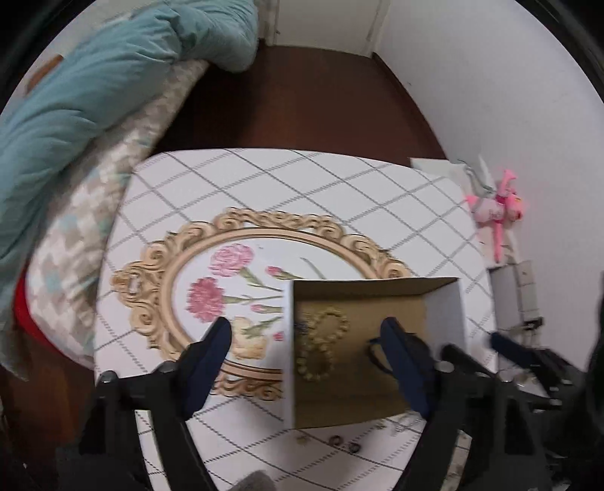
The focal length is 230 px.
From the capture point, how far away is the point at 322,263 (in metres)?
0.262

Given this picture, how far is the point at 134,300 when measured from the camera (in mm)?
215

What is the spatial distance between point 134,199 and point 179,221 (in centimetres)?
9.4

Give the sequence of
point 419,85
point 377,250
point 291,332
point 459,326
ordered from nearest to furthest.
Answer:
point 291,332 → point 459,326 → point 377,250 → point 419,85

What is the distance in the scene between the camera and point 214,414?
0.618 ft

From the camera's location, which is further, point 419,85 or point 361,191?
point 419,85

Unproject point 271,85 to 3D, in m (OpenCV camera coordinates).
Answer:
(-0.189, -0.987, 1.065)

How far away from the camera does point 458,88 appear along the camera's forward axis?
69.4 cm

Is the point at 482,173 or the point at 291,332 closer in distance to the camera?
the point at 291,332

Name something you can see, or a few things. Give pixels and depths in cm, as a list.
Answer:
- beads (321,348): 22.4 cm
- desk (265,182): 28.9 cm
- box (446,314): 21.5 cm

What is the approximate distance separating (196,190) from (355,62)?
194.2 cm

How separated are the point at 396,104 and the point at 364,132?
1.674 ft

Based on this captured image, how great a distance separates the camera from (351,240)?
0.909 ft

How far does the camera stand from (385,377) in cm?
22.4

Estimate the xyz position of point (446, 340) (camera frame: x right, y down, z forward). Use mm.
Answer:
(156, 92, 207)

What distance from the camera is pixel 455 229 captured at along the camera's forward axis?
0.310 m

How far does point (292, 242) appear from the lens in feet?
0.872

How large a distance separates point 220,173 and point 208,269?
134mm
